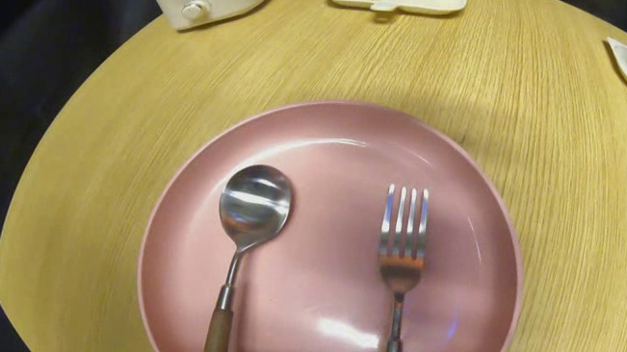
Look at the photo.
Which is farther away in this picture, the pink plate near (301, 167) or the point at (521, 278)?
The pink plate near (301, 167).
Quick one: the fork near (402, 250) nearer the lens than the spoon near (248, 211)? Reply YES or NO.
YES.
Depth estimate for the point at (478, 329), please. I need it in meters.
0.129 meters.
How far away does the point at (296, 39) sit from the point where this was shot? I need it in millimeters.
303 millimeters.
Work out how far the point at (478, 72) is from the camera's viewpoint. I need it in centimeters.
24.5 centimeters.
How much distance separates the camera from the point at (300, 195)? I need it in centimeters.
19.7 centimeters.
